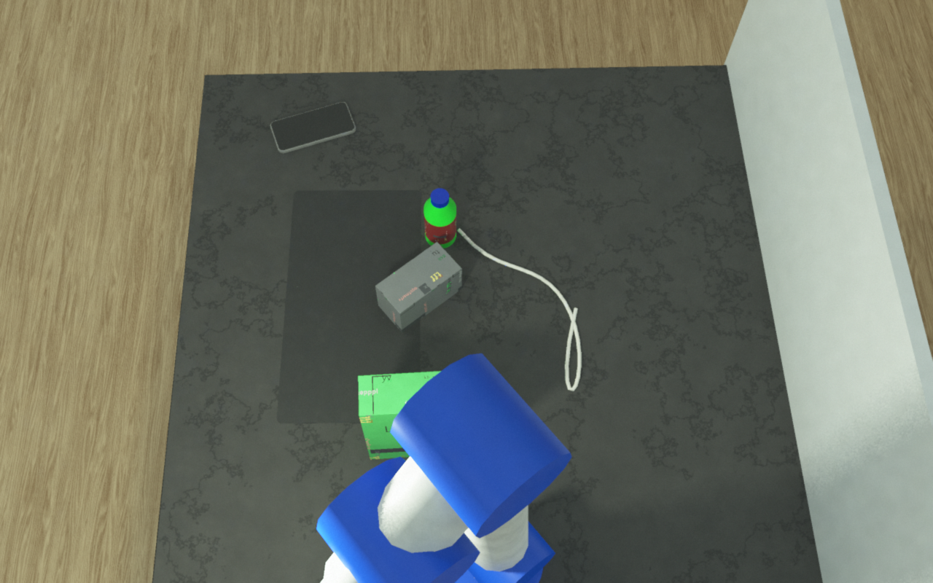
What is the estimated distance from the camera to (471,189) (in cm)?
176.3

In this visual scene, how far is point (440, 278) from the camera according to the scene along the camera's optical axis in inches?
62.92

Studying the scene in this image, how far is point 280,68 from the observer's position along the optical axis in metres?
2.72

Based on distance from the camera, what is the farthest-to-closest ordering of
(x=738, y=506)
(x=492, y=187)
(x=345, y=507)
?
1. (x=492, y=187)
2. (x=738, y=506)
3. (x=345, y=507)

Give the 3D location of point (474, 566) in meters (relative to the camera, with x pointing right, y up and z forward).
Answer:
(0.011, -0.364, 1.318)

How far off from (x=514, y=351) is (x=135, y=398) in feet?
3.56

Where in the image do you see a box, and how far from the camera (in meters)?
(419,286), 1.591 meters

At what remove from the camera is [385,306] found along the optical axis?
1617 millimetres

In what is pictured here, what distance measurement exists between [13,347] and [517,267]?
1342 millimetres

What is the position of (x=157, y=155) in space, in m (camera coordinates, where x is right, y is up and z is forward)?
(-0.803, 0.354, 2.592)

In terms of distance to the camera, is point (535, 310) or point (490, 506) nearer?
point (490, 506)

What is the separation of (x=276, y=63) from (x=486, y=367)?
2.08m

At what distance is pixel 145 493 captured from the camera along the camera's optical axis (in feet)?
7.22

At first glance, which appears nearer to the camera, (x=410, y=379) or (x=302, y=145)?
(x=410, y=379)

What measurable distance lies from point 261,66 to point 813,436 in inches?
72.40

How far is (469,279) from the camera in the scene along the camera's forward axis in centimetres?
168.3

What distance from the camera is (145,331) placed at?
237.1cm

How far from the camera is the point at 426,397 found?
0.82 metres
